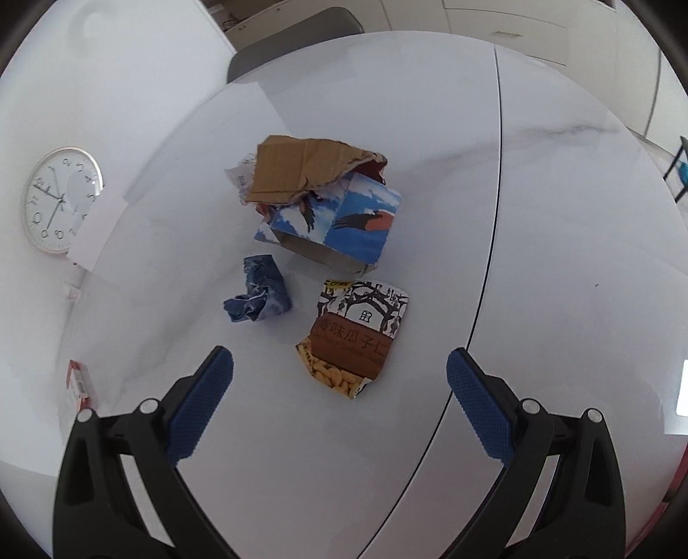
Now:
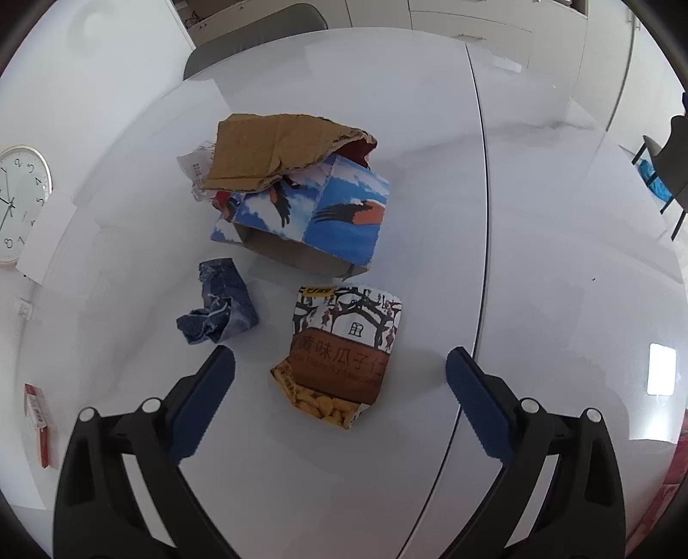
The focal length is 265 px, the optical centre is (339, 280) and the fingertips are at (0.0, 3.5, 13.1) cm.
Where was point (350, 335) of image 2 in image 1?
[360, 320]
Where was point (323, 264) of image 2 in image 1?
[343, 262]
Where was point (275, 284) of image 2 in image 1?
[307, 277]
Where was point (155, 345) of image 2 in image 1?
[204, 323]
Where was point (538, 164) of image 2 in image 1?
[552, 170]
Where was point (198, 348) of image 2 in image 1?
[239, 326]
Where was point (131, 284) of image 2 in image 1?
[184, 272]
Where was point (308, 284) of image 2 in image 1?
[332, 278]
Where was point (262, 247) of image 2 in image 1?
[295, 247]
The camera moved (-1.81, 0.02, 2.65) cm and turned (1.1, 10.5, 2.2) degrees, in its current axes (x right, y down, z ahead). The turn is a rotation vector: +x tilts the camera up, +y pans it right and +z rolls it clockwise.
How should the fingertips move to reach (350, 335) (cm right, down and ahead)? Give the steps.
Match in image 1: (360, 320)
Lens distortion: small
With the camera's turn undone = (360, 320) rotated by (-1.1, -10.5, -2.2) degrees = (313, 325)
Parallax in x = 313 - 350 = -37 px
Pixels from centre = 313 - 339 = -26 px
Depth = (focal length * move right - pixels from centre * move ahead) / parallax = (265 * (-1.81) - (-26) * 2.65) / (-37) = (-479.65 - (-68.9)) / (-37) = -410.75 / (-37) = 11.1 cm
Right of the camera = (x - centre x) * depth / focal length = (350 - 339) * 11.1 / 265 = 0.5 cm
Down from the camera = (y - centre y) * depth / focal length = (335 - 280) * 11.1 / 265 = 2.3 cm
Offset = (right, down, depth) - fingertips = (0.5, 2.3, 11.1) - (0.0, 3.5, 13.1) = (0.5, -1.2, -2.0) cm
Would closing now pinch that exact spot? maybe
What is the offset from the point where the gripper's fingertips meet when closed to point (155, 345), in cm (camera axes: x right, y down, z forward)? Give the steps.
Match in image 1: (204, 323)
Lens distortion: too large to triangulate
Estimated depth ~ 14.7 cm
Right of the camera ~ -12.7 cm
Down from the camera ~ 4.5 cm
Offset = (right, down, depth) - fingertips = (-12.7, 4.5, 14.7) - (0.0, 3.5, 13.1) = (-12.7, 1.0, 1.6) cm
Would closing now pinch that exact spot? no
